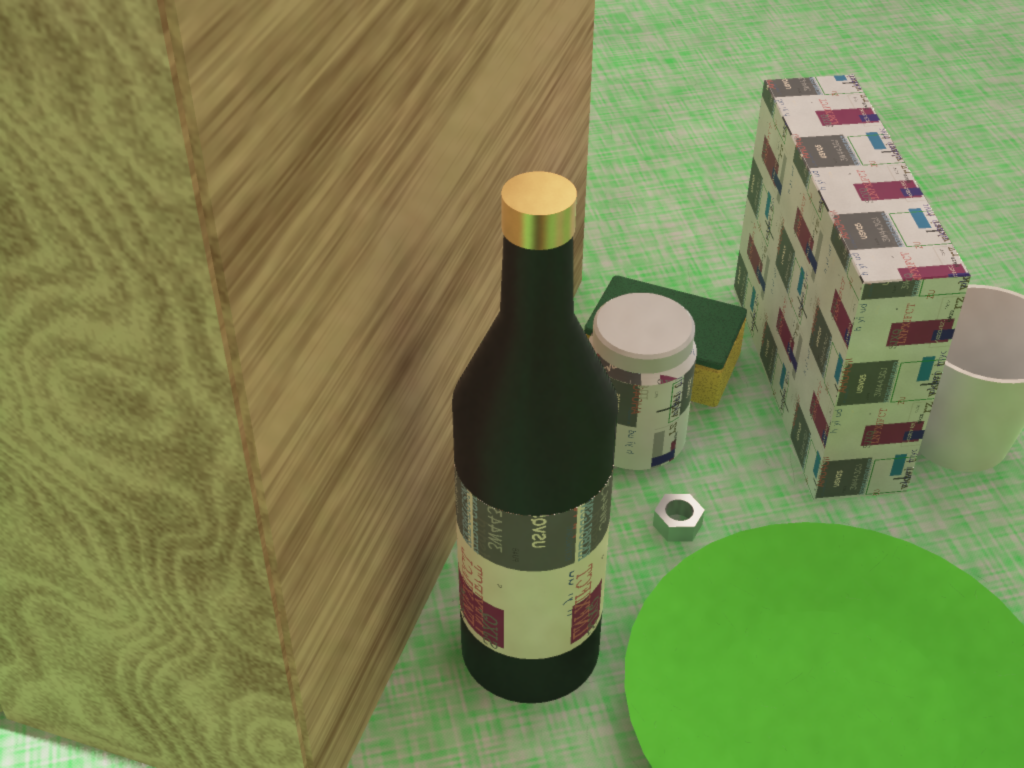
estimated 3D distance, the cup at pixel <973, 402> to the bottle at pixel <533, 464> (cm)	33
the jar at pixel <647, 375> depth (cm)	79
distant one of the cup at pixel <973, 402>, the bottle at pixel <533, 464>	cup
the box at pixel <844, 286> z distance from camera (cm)	74
